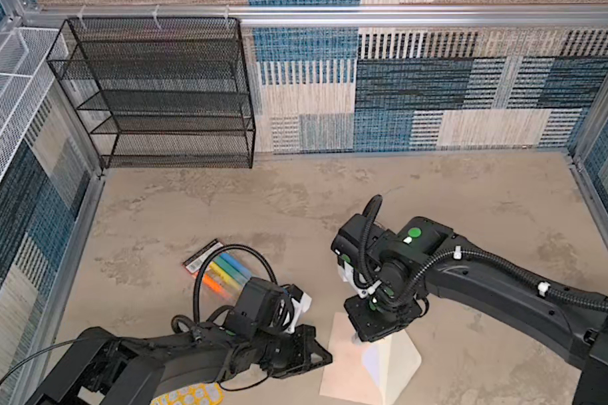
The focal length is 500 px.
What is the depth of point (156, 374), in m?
0.485
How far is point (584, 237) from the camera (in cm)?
108.0
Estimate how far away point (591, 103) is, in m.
1.153
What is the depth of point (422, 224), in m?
0.605
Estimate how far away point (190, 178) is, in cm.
118.9
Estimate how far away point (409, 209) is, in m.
1.131
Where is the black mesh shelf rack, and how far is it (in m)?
(149, 92), 1.112 m
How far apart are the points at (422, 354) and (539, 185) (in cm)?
54.8
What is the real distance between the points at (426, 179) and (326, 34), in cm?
40.8
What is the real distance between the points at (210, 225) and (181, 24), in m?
0.420
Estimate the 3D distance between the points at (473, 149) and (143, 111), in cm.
79.9
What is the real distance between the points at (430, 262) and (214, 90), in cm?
73.3
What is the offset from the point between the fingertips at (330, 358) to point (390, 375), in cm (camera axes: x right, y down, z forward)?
10.7, 3.1, 0.7
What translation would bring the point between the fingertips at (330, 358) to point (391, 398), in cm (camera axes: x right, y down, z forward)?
10.4, 6.1, -2.2
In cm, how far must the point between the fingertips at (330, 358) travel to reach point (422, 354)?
16.2
